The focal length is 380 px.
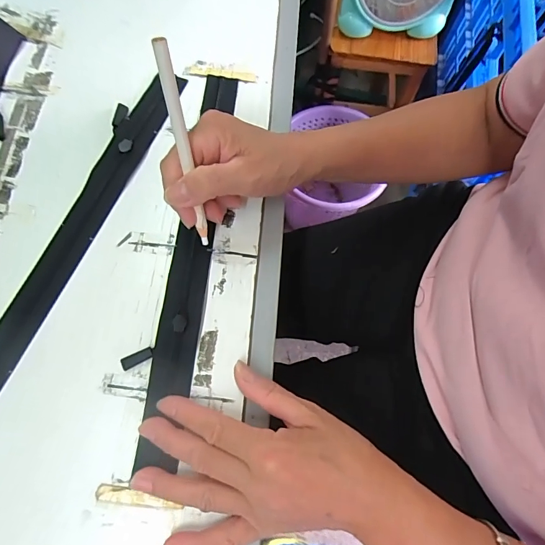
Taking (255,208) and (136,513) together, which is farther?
(255,208)

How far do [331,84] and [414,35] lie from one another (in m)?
0.189

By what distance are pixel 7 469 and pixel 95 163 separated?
0.243m

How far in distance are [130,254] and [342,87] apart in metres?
1.095

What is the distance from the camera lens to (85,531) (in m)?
0.255

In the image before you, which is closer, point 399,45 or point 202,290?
point 202,290

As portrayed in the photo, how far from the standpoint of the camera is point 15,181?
1.089ft

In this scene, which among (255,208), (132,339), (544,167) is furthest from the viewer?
(255,208)

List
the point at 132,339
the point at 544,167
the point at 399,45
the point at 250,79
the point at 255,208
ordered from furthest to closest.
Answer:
the point at 399,45 > the point at 250,79 > the point at 255,208 > the point at 132,339 > the point at 544,167

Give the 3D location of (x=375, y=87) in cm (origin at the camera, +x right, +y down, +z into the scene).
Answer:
(32.4, -58.0, 120.2)

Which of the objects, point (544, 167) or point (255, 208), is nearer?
point (544, 167)

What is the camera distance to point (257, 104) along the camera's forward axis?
38.5cm

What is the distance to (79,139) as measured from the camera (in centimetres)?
34.6

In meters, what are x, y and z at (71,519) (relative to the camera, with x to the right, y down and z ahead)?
(-0.134, 0.165, 0.256)

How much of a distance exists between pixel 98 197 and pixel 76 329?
0.372ft

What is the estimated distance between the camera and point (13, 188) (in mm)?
330

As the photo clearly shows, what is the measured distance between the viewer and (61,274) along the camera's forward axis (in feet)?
1.010

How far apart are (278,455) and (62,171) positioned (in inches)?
11.51

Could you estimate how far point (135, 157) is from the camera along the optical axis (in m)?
0.341

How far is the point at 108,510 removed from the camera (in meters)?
0.259

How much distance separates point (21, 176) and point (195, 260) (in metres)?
0.173

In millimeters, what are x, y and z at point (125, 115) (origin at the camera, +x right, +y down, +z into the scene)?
(-134, -143, 351)

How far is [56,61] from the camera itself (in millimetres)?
372
